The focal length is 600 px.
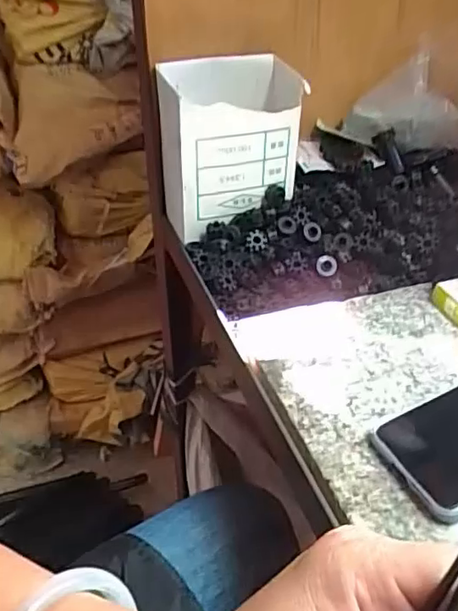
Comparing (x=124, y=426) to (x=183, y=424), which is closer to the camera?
(x=183, y=424)

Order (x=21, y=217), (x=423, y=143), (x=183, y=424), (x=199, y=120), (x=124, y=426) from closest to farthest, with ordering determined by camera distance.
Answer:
(x=199, y=120)
(x=423, y=143)
(x=183, y=424)
(x=21, y=217)
(x=124, y=426)

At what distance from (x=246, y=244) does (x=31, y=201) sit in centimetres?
66.5

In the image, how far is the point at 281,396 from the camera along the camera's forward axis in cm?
40.8

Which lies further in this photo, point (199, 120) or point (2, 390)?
point (2, 390)

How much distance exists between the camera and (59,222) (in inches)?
44.20

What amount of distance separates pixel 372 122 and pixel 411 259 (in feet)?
0.572

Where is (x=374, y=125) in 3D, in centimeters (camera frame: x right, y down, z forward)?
(15.1, -18.6, 62.3)

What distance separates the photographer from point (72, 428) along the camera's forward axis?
134.4 centimetres

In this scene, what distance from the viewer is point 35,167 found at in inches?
37.51

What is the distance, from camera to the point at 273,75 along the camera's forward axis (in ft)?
1.850

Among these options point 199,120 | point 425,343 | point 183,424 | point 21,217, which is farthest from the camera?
point 21,217

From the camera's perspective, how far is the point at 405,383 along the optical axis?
1.363 feet

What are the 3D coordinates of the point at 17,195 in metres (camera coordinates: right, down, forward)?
(-0.380, -0.198, 1.095)

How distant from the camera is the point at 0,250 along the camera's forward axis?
3.500 ft

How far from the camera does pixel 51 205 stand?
1.102 m

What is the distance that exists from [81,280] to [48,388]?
14.21 inches

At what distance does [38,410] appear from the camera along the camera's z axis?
4.431 feet

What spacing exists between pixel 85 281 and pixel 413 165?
691 mm

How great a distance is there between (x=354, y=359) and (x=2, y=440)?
3.639 feet

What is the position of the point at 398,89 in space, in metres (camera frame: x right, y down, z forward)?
(0.166, -0.212, 0.591)

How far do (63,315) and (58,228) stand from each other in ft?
0.692

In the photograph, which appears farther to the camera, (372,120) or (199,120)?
(372,120)
